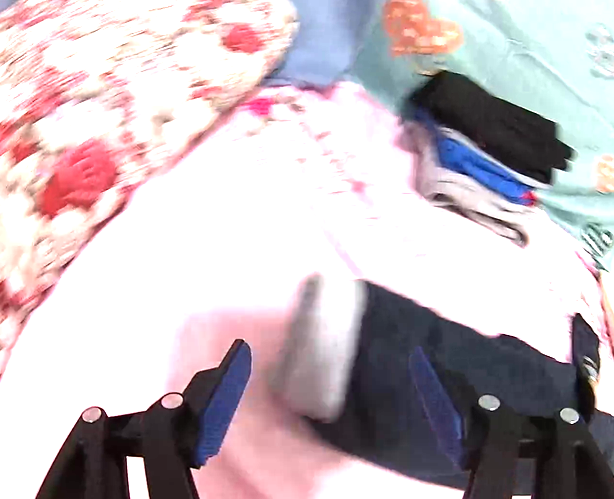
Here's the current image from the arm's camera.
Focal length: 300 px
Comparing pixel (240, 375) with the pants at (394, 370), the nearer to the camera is pixel (240, 375).
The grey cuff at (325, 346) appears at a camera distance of 18.7 cm.
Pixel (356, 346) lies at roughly 19.4 cm from the camera.
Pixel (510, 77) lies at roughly 40.0 cm from the camera.
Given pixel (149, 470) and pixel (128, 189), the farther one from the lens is pixel (128, 189).
